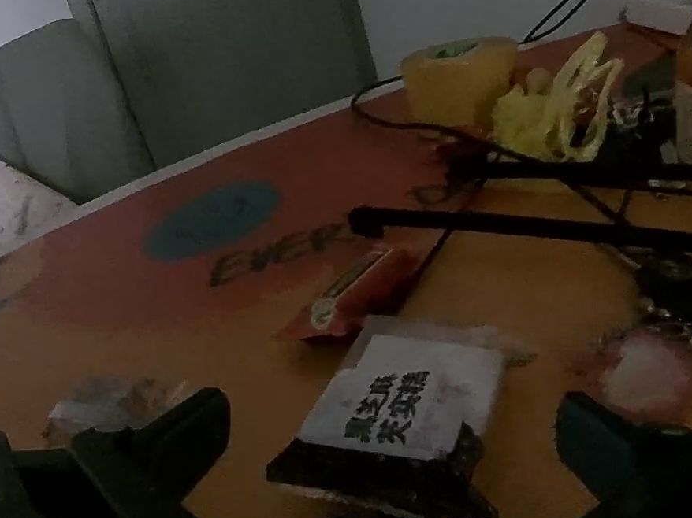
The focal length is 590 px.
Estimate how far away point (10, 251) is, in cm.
41.8
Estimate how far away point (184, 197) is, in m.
0.404
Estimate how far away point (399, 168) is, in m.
0.354
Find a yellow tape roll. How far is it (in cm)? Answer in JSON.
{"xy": [456, 82], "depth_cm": 35.1}
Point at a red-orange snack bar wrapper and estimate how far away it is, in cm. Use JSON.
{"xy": [373, 284], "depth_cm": 23.6}
